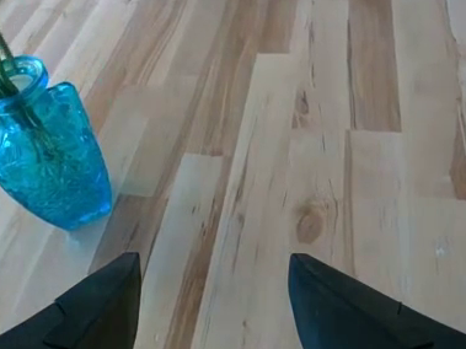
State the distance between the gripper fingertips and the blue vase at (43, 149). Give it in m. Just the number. 0.179
